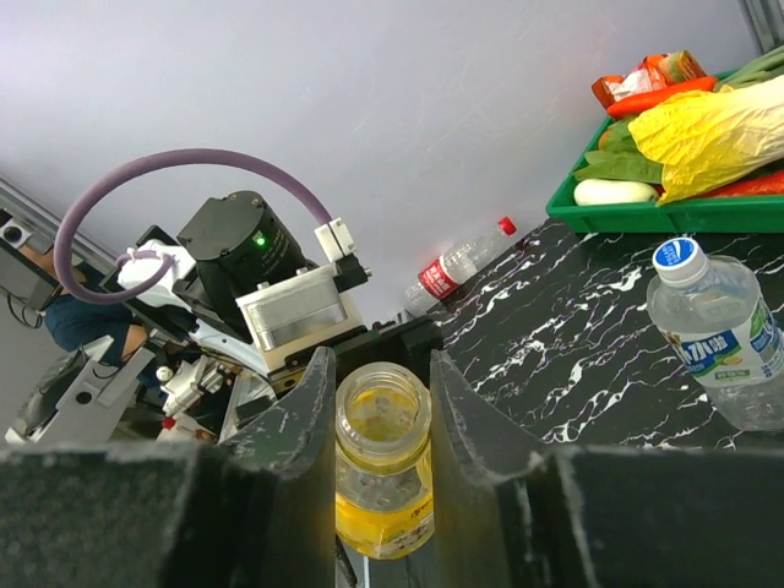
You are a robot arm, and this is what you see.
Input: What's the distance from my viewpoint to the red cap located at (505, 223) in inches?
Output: Somewhere near 32.5 inches.
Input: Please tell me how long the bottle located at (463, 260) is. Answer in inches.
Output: 9.2 inches end to end.
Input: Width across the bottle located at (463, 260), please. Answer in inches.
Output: Maybe 2.4 inches.
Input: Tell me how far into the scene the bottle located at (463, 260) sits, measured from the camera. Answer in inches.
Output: About 33.5 inches from the camera.
